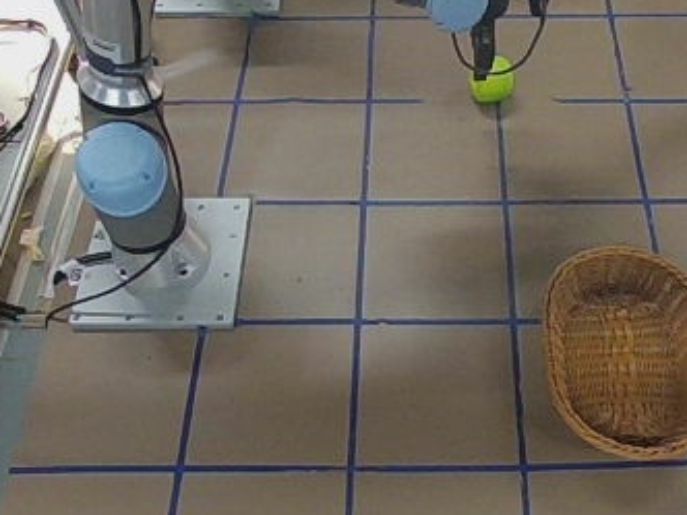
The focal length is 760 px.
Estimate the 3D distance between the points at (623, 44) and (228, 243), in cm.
86.6
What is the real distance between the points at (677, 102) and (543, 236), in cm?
40.9
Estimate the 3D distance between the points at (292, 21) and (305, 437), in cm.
91.2
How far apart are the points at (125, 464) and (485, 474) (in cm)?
50.2
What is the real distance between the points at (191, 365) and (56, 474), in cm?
23.6
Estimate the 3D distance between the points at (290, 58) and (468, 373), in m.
0.774
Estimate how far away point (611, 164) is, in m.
1.344
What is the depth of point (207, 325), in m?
1.177
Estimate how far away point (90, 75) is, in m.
1.057
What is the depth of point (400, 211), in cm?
129.3
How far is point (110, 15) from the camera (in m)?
0.966
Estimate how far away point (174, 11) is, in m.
1.538
